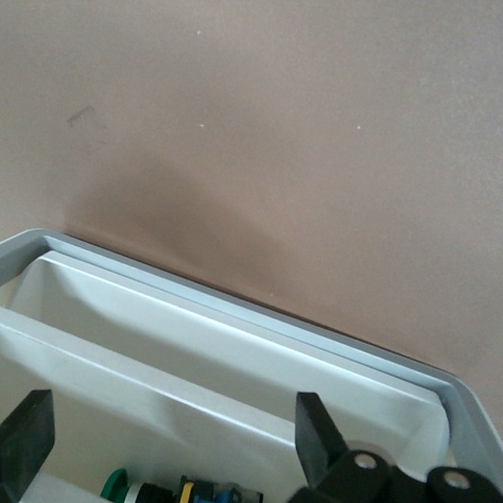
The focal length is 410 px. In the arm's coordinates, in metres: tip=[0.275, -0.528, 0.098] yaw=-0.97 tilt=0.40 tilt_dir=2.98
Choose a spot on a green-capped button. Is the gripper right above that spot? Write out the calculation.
Green-capped button: pixel (137, 490)
Where the gripper would land: (187, 389)
Error right in the picture: about -0.025 m
Error up in the picture: about -0.061 m
Picture right, in the arm's axes = (cos(yaw), sin(yaw)) = (cos(-0.97), sin(-0.97)) = (0.565, -0.825)
Picture up, in the arm's axes = (-sin(yaw), cos(yaw)) = (0.825, 0.565)
Move = error right * picture right + error up * picture up = -0.025 * (0.565, -0.825) + (-0.061) * (0.825, 0.565) = (-0.064, -0.014) m
Target = tip + move = (0.275, -0.528) + (-0.064, -0.014) = (0.211, -0.542) m
Distance to move = sqrt((-0.064)^2 + (-0.014)^2) = 0.066 m
Lined up (within 0.02 m)? 0.066 >= 0.02, so no
